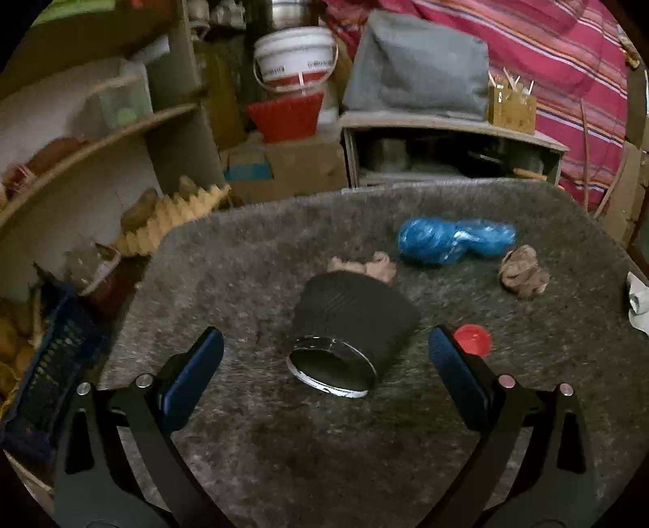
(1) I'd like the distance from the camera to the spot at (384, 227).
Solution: 28.1 centimeters
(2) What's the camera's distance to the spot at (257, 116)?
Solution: 59.7 centimeters
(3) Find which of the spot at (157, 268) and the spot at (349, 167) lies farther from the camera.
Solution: the spot at (349, 167)
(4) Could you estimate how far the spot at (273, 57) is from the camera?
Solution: 62.9 centimeters
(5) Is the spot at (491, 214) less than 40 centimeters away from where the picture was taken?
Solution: yes
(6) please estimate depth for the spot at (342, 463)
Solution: 11.4 centimeters
